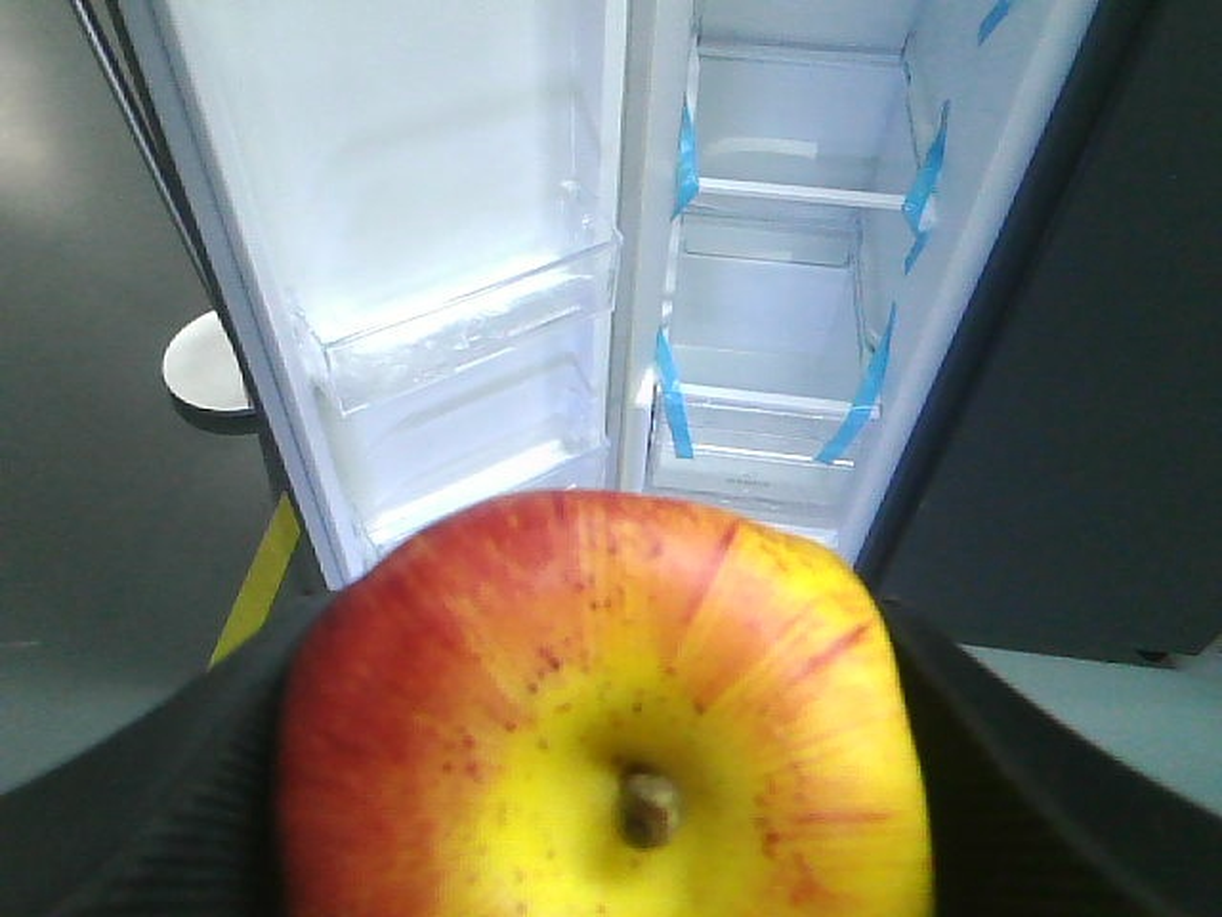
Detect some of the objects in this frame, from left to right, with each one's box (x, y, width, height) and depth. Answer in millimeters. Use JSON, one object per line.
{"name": "white open refrigerator", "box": [118, 0, 978, 586], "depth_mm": 821}
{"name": "white round object", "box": [162, 311, 90, 104], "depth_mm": 1715}
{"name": "black cabinet", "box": [861, 0, 361, 661], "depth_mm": 1133}

